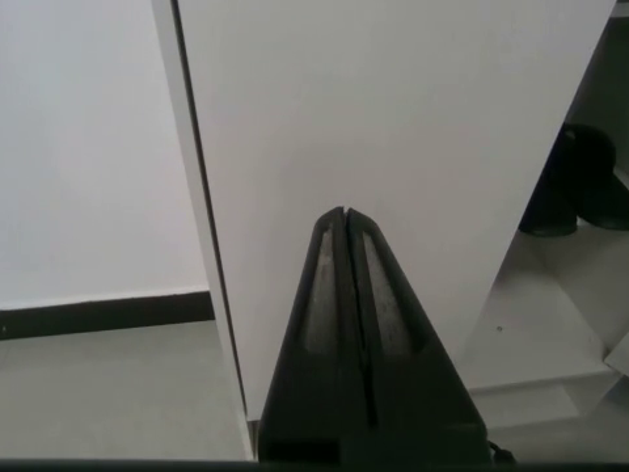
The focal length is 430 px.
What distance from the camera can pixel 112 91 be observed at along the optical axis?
1.565 feet

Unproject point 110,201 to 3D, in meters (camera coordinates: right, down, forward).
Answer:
(-0.270, -0.046, 0.566)

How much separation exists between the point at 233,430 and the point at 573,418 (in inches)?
19.59

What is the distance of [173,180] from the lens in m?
0.561

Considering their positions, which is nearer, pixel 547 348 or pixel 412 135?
pixel 412 135

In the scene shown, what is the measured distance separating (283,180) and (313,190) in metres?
0.022

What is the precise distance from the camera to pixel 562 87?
0.258 metres

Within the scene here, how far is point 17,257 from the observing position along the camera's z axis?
601 millimetres

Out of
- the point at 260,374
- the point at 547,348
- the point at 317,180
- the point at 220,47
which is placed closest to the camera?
the point at 220,47

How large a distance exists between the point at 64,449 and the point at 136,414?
0.318 feet

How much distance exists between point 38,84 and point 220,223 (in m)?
0.342

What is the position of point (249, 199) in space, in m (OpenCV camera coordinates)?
(-0.040, -0.022, 0.266)

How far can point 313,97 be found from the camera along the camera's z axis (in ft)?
0.758

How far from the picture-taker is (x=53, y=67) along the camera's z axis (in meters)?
0.452

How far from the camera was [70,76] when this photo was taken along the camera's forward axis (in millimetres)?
460

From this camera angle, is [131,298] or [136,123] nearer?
[136,123]

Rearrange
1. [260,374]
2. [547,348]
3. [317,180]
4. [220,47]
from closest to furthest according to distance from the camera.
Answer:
[220,47], [317,180], [260,374], [547,348]

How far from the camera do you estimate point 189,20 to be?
194 millimetres

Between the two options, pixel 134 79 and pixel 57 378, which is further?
pixel 57 378

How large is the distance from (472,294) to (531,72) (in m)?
0.198

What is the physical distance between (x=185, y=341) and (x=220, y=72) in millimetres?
565

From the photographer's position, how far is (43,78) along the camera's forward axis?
45.8 cm

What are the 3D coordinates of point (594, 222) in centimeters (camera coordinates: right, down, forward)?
(27.9, -1.4, 42.9)
